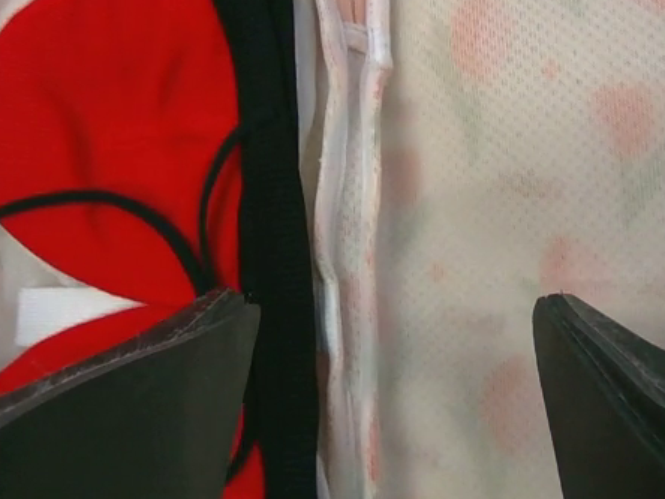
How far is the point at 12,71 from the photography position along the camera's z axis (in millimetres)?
246

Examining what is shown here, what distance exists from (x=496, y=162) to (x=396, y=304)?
0.191ft

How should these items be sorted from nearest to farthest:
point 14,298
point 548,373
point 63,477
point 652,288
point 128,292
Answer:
point 63,477, point 548,373, point 652,288, point 128,292, point 14,298

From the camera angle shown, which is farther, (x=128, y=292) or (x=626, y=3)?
(x=128, y=292)

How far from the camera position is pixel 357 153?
0.723 feet

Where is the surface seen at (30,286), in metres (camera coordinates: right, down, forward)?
(-0.116, 0.014, 0.267)

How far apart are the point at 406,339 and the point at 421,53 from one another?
0.320ft

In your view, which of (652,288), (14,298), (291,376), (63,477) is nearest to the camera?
(63,477)

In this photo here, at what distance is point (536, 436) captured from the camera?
7.88 inches

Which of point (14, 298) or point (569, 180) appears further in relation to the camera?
point (14, 298)

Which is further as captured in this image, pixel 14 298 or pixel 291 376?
pixel 14 298

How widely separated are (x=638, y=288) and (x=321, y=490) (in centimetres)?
11.8

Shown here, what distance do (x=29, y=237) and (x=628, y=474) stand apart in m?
0.22

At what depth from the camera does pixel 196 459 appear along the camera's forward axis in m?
0.11

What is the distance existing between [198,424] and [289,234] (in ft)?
0.32

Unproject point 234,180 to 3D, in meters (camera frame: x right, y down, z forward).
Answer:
(-0.031, -0.023, 0.216)

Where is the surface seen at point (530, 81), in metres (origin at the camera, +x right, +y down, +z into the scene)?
(0.064, -0.054, 0.203)

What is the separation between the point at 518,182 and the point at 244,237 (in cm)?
8.9

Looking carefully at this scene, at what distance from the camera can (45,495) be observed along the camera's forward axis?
0.07 m

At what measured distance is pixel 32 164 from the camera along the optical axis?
0.24 m

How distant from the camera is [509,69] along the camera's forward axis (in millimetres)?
206

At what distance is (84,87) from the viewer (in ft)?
0.79

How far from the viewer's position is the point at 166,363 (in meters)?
0.10
